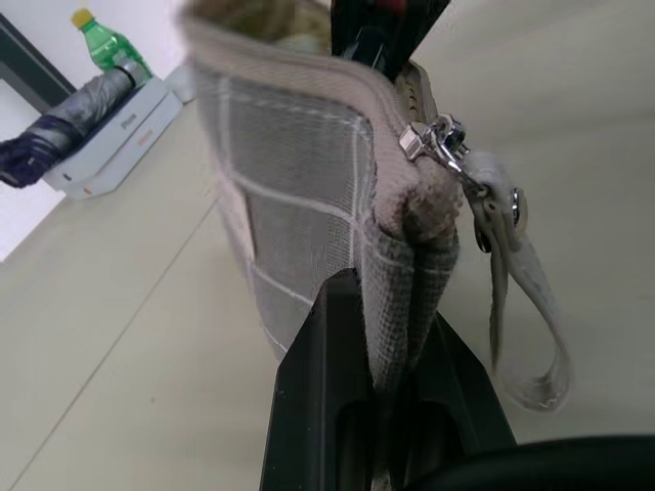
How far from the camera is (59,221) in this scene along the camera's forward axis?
1.809 feet

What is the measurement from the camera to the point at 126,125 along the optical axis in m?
0.53

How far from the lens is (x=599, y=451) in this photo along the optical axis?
0.05 meters

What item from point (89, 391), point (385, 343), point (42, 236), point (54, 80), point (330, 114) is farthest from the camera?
point (54, 80)

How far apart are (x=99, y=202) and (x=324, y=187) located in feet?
1.69

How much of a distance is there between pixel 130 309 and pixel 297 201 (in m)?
0.25

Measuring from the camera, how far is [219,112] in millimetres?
105

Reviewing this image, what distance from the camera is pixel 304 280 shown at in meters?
0.12

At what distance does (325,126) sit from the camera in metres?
0.09

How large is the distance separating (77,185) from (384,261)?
0.56 m

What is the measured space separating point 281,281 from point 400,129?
7.2 cm

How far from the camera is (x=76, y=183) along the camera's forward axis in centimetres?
50.7

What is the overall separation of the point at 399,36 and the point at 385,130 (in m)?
0.03

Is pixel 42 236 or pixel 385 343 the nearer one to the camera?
pixel 385 343

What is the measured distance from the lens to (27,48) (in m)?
0.81

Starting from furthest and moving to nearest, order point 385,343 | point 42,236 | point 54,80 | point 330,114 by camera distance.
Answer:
point 54,80 → point 42,236 → point 330,114 → point 385,343

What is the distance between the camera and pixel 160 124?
0.57 metres

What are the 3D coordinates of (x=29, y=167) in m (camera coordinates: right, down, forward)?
(-0.345, -0.092, 0.465)

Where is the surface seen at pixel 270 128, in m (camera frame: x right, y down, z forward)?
(-0.014, -0.029, 0.098)

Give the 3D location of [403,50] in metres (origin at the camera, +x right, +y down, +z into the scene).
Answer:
(0.017, -0.044, 0.089)

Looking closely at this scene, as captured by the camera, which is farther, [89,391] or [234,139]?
[89,391]

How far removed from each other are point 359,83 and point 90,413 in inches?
10.24

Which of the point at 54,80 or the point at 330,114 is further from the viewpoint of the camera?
the point at 54,80
